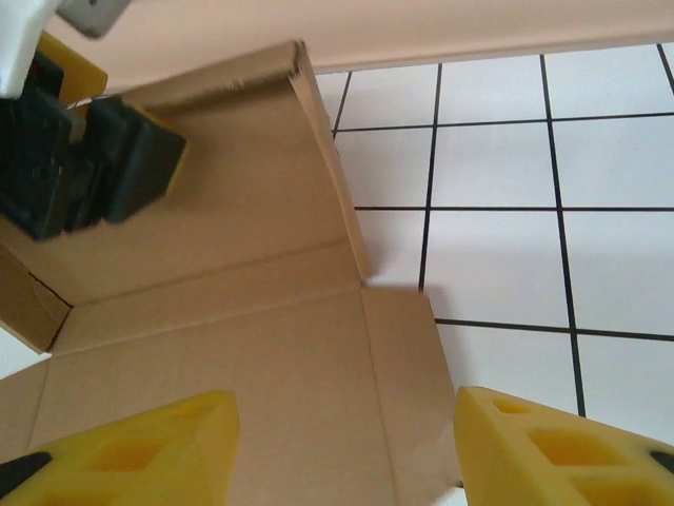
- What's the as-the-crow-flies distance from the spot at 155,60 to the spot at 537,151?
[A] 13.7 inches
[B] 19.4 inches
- [B] 19.4 inches
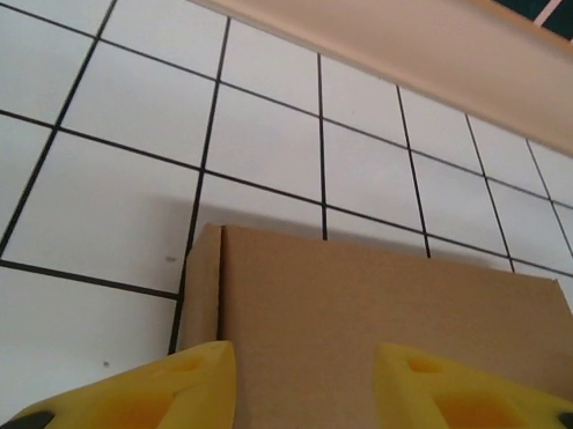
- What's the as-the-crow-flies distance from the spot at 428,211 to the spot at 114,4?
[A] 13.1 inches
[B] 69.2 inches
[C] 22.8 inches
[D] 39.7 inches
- [A] 13.1 inches
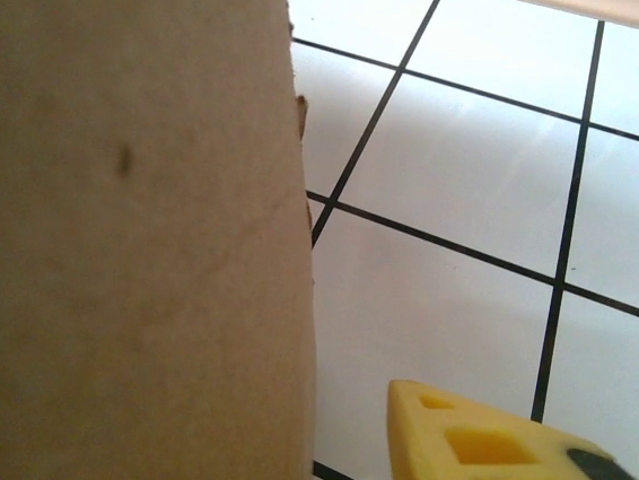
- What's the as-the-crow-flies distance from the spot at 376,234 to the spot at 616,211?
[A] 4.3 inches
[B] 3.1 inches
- [A] 4.3 inches
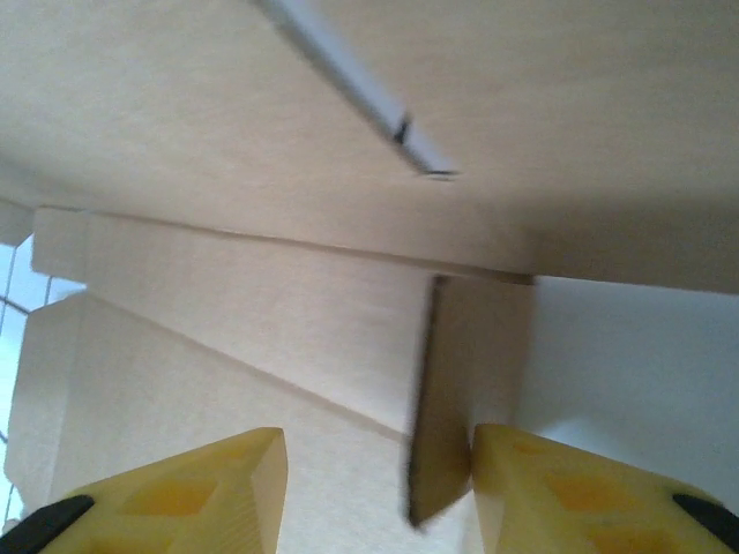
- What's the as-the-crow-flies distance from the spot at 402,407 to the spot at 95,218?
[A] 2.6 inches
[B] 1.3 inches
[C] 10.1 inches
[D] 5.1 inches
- [C] 10.1 inches
